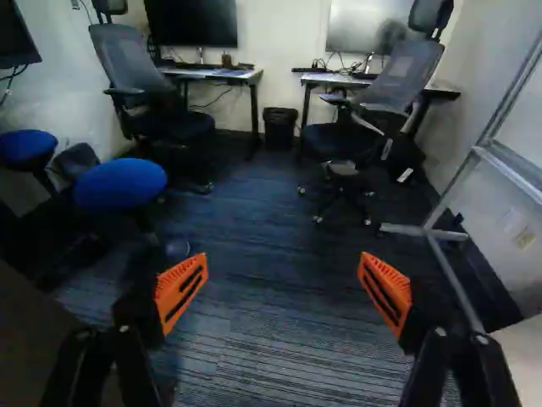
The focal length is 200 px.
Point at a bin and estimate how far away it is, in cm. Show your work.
Location: (279, 128)
Edges: (265, 128), (294, 128)
Size in pixels = 294 - 265 = 29 px
Actual size ≈ 31.5 cm
Distance = focal length × actual size / size in pixels = 200 × 31.5 / 29 = 217.2 cm
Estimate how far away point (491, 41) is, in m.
1.243
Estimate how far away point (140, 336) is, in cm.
10.0
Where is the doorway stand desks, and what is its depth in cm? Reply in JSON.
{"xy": [220, 74], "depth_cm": 170.3}
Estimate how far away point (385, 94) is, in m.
1.136
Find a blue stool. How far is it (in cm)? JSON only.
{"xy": [120, 183], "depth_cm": 76.0}
